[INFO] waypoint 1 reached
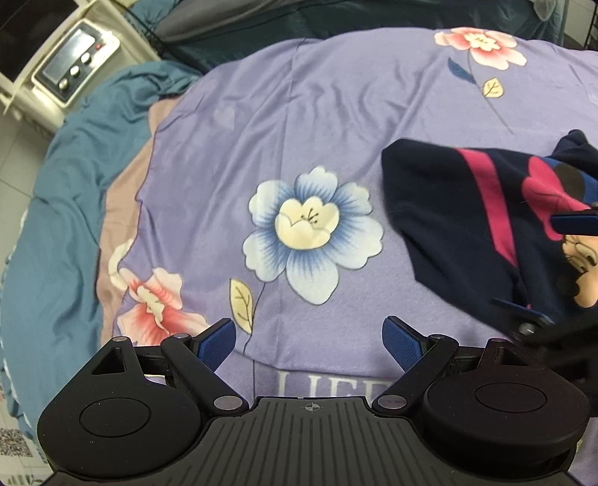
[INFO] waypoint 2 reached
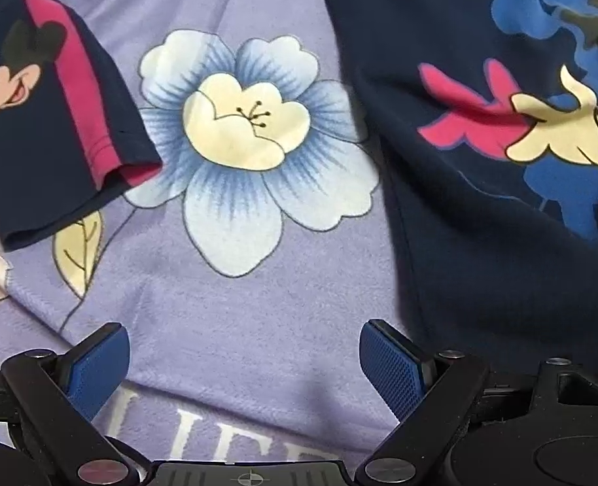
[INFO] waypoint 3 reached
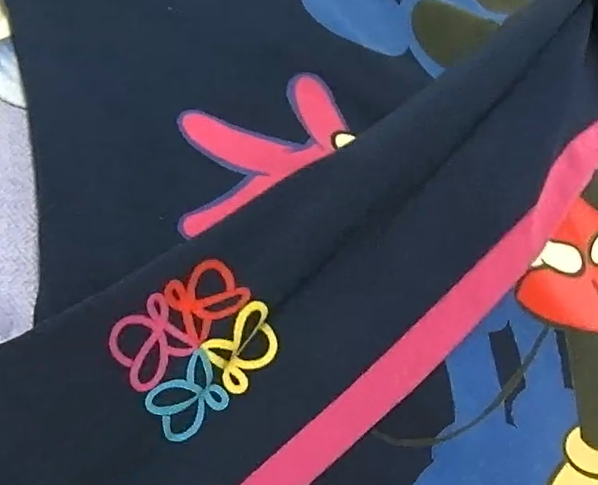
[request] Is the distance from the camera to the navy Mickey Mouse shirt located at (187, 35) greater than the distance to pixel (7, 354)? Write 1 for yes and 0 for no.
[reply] 1
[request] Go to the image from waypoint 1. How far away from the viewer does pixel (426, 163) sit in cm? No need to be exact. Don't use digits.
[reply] twenty-four centimetres
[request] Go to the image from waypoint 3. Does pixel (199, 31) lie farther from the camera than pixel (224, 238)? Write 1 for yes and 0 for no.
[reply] 1
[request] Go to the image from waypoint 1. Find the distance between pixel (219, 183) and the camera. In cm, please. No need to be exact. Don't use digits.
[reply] thirty-one centimetres
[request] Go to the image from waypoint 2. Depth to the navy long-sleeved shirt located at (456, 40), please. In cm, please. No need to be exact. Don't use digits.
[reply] twenty-seven centimetres
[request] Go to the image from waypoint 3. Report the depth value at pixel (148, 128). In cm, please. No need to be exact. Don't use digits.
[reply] twenty centimetres
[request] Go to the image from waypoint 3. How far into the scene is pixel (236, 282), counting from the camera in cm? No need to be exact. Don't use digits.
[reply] eighteen centimetres
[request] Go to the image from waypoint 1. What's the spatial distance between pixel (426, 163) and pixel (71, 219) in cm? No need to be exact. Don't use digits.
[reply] forty-eight centimetres
